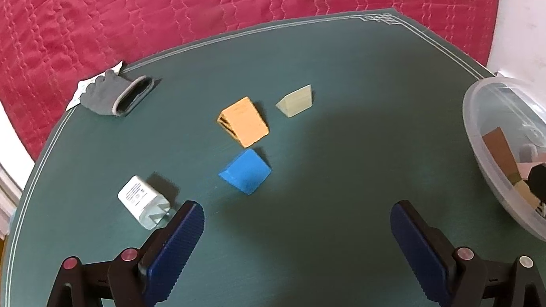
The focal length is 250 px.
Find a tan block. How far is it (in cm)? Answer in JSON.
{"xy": [295, 101], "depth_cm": 24.1}
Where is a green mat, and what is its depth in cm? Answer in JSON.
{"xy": [337, 172], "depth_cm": 19.5}
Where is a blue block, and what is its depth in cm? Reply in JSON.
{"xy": [245, 172], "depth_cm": 18.7}
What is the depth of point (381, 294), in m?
0.12
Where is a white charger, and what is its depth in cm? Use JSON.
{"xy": [143, 202], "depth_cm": 15.9}
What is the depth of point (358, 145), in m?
0.21
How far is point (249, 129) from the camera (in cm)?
22.7
